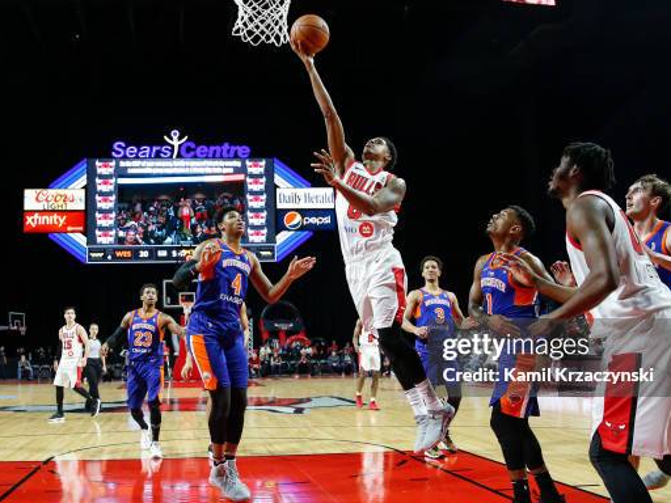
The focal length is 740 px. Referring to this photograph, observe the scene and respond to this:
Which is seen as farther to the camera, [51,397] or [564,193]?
[51,397]

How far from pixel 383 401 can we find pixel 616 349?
10.4 meters

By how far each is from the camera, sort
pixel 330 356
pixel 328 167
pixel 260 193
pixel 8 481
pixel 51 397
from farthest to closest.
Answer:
pixel 330 356
pixel 260 193
pixel 51 397
pixel 8 481
pixel 328 167

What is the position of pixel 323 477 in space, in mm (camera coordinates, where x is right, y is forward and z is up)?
(-92, 5472, -1676)

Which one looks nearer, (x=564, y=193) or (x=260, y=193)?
(x=564, y=193)

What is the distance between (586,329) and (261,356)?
36.8 ft

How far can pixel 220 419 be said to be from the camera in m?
5.01

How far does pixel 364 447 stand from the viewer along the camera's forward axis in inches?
280

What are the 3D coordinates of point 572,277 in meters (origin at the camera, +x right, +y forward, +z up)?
(1.22, 3.79, -0.13)

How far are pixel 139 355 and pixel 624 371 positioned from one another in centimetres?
568

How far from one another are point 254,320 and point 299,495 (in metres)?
19.9

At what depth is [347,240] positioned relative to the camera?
4.72 meters

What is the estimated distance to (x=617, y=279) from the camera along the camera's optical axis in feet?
8.66

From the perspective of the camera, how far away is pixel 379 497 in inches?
185

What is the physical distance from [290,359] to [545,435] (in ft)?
50.4

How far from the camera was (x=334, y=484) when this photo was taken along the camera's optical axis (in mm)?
5189

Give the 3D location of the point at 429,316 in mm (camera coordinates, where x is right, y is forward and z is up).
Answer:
(984, 7745, -681)

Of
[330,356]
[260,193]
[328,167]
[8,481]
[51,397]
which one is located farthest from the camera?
[330,356]

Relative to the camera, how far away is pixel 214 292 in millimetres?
5192

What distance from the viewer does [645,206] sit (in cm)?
445

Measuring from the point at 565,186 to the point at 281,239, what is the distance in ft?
55.7

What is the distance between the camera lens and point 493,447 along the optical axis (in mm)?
7052

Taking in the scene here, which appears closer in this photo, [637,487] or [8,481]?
[637,487]
